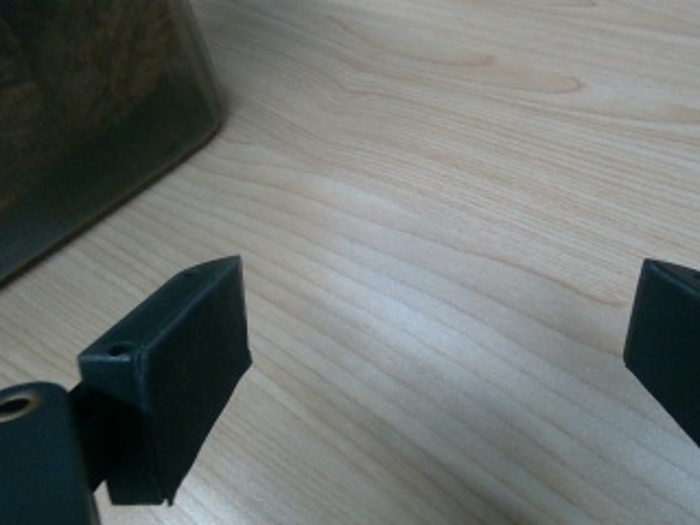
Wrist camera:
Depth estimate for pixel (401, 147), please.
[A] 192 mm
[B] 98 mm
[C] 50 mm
A
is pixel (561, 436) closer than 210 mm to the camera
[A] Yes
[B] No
A
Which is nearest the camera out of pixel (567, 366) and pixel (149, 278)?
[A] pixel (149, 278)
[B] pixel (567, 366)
B
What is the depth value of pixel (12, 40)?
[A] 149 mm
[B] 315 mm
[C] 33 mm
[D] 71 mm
A
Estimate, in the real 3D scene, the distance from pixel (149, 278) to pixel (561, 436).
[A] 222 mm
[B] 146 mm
B
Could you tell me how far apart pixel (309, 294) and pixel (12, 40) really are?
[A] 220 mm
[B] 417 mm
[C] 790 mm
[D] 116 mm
D
